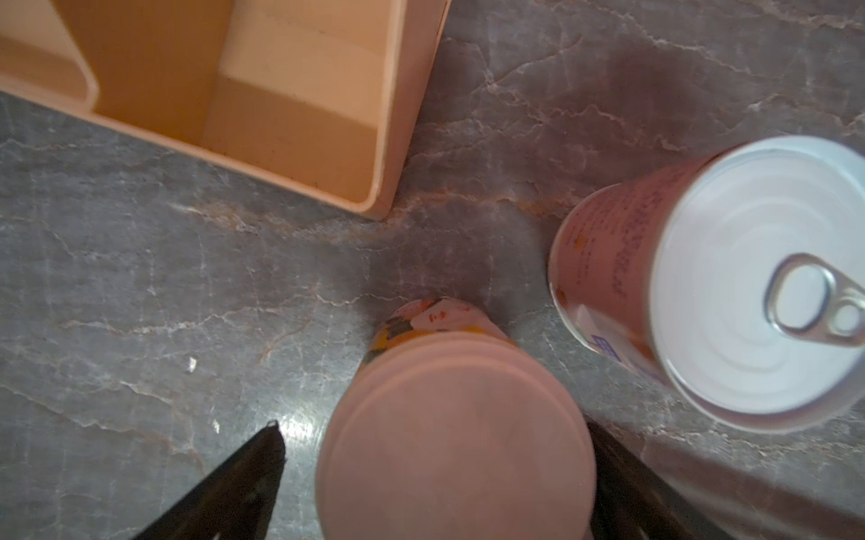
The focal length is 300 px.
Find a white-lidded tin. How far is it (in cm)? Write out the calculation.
Location: (707, 263)
Edges: (706, 159), (706, 413)
Apparent size = 413 - 159 = 254 px
Actual size ≈ 6.5 cm
Distance from the camera = focal length × actual size / apparent size = 300 × 6.5 / 254 = 7.7 cm
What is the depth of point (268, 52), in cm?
12.1
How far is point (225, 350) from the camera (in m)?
0.138
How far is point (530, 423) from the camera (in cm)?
6.7
